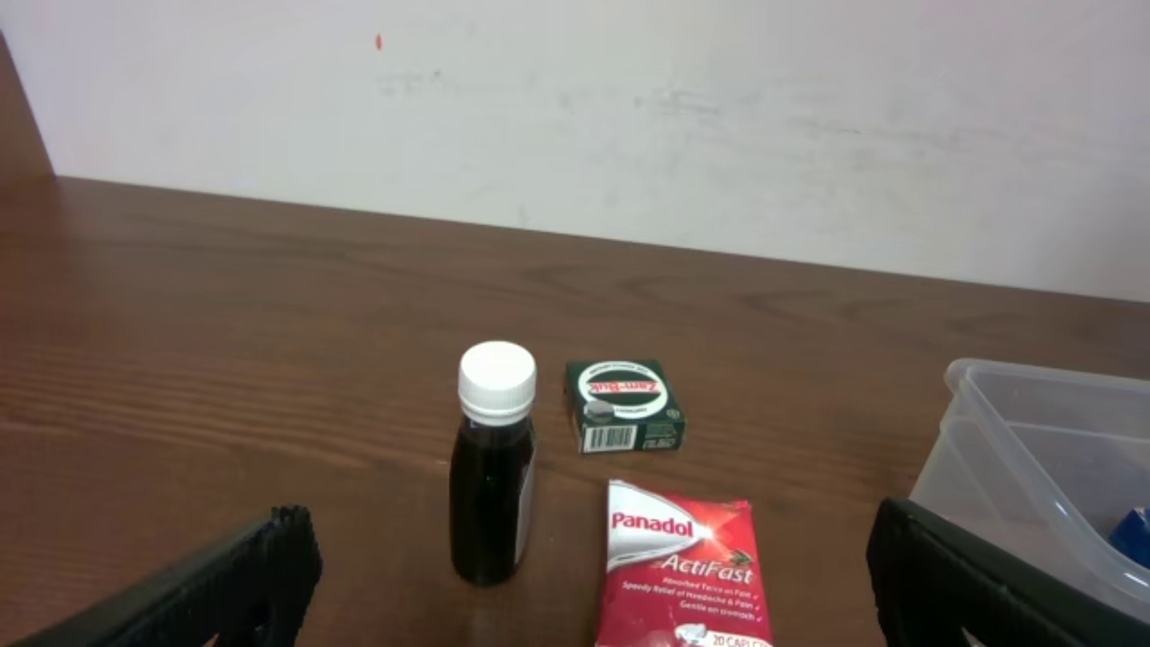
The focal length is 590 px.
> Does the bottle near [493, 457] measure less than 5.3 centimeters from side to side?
Yes.
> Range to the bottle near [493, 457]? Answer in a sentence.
It's 22.9 centimeters away.
